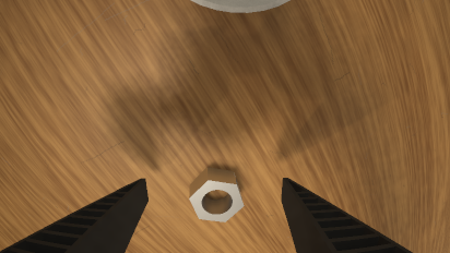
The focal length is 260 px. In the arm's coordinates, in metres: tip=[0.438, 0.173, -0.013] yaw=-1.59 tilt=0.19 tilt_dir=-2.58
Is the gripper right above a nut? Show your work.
Nut: pixel (220, 205)
Spot straight below the gripper: (211, 164)
Gap right in the image ≈ 0.006 m
Gap up in the image ≈ -0.029 m
Image right, in the arm's axes = (cos(yaw), sin(yaw)) = (cos(-1.59), sin(-1.59)) = (-0.019, -1.000)
Image up, in the arm's axes = (-sin(yaw), cos(yaw)) = (1.000, -0.019)
Move = gap right × image right + gap up × image up = 0.006 × (-0.019, -1.000) + (-0.029) × (1.000, -0.019) = (-0.029, -0.005) m
Target = tip + move = (0.438, 0.173) + (-0.029, -0.005) = (0.409, 0.168) m
Length of the move = √((-0.029)² + (-0.005)²) = 0.029 m
Lined up (within 0.02 m)? 0.029 ≥ 0.02, so no
